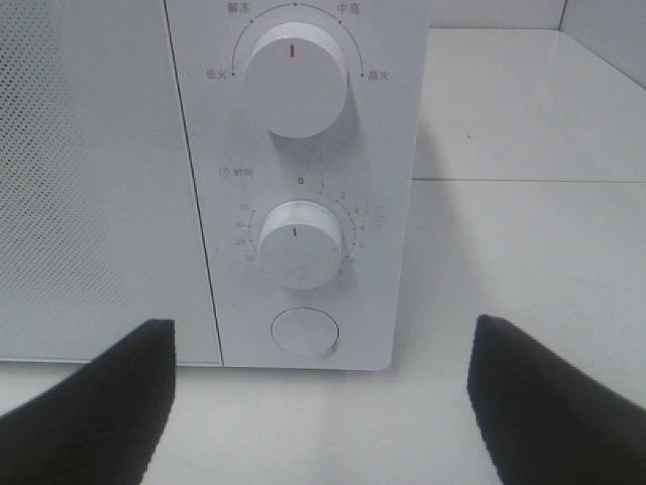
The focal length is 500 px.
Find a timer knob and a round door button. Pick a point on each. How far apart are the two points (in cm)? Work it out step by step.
Timer knob: at (300, 244), depth ≈ 21.6 cm
Round door button: at (304, 329), depth ≈ 26.2 cm
Offset across the image ≈ 4.7 cm
Depth offset = 26.2 − 21.6 = 4.6 cm
Straight-line distance = √(offset across the image² + depth offset²) = √(4.7² + 4.6²) = 6.6 cm
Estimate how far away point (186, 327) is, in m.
0.264
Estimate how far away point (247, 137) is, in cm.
20.3
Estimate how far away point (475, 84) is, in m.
0.709
